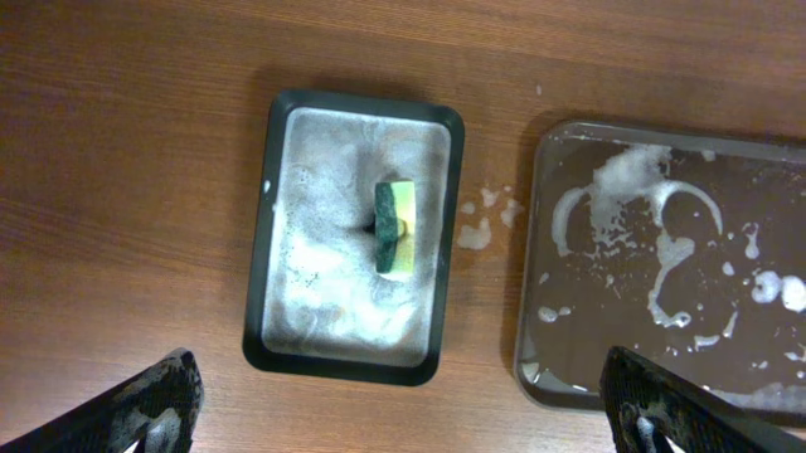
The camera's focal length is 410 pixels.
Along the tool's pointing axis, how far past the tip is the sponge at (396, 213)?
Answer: roughly 27.9 centimetres
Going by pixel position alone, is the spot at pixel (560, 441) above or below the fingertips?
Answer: below
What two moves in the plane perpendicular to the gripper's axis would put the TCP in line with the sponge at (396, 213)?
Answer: left: 0.7 centimetres; down: 8.4 centimetres
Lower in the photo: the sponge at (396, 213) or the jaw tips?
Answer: the jaw tips
